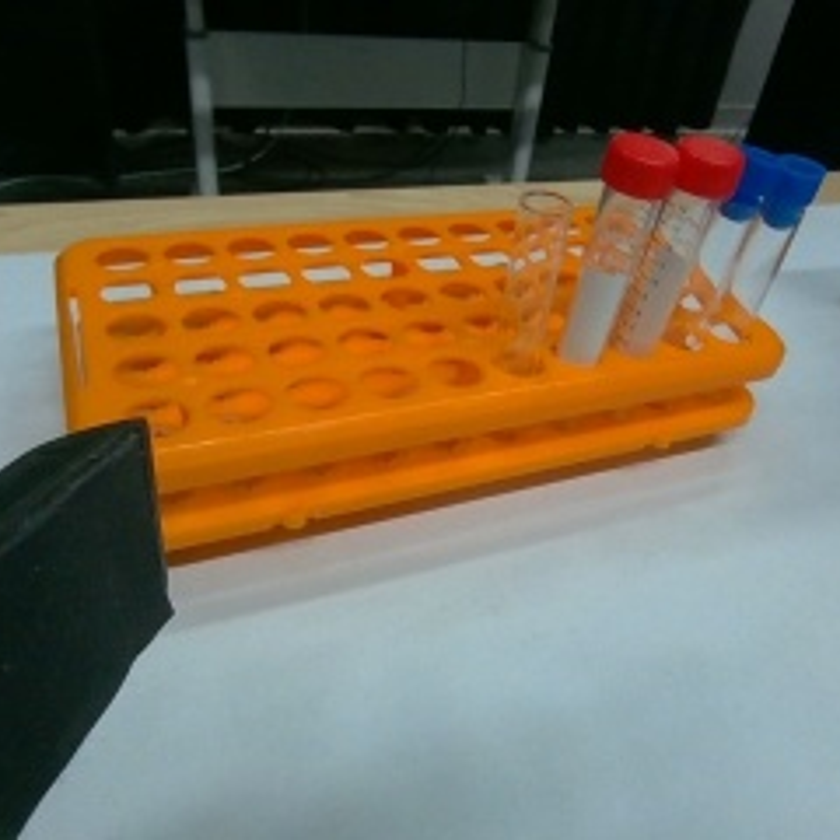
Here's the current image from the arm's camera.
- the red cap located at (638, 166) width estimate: 20 millimetres
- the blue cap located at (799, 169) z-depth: 247 millimetres
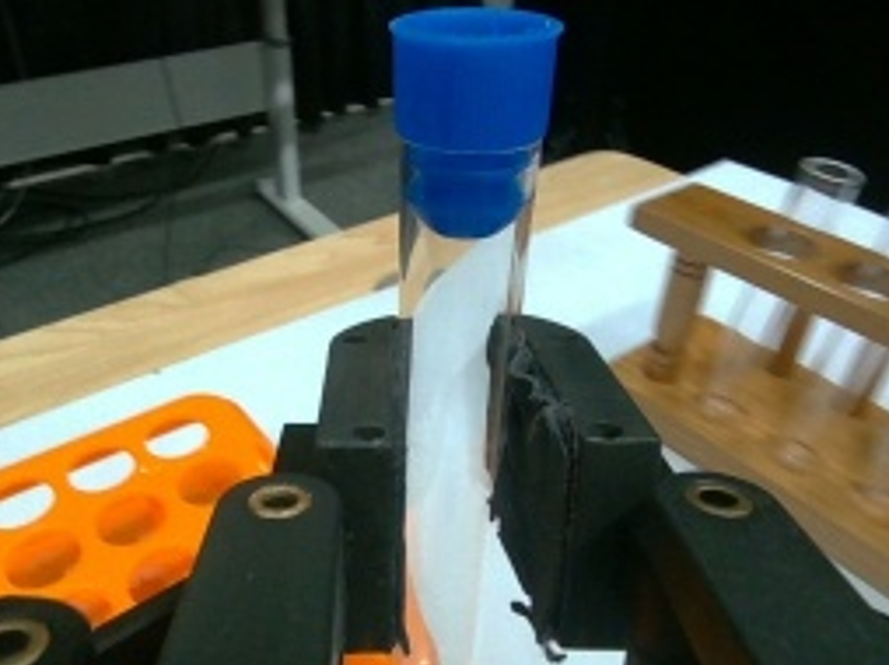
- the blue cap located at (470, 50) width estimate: 13 millimetres
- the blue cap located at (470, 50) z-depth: 59 millimetres
